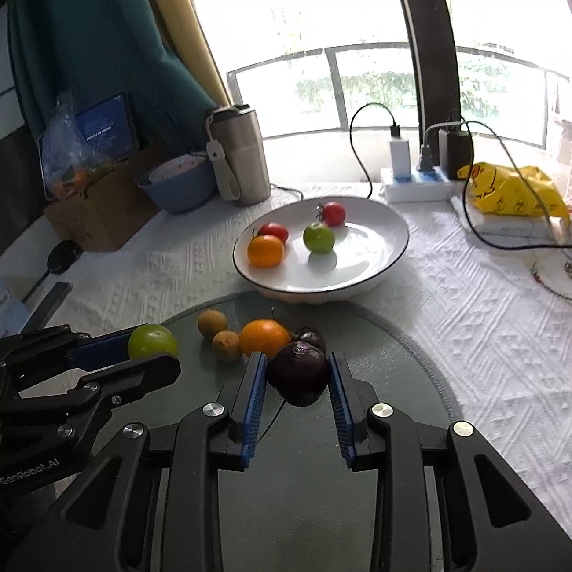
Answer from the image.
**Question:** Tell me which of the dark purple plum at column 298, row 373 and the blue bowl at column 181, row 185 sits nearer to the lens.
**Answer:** the dark purple plum

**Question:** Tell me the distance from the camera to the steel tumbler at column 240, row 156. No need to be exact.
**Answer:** approximately 36 centimetres

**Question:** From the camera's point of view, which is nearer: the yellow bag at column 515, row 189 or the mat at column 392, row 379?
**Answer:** the mat

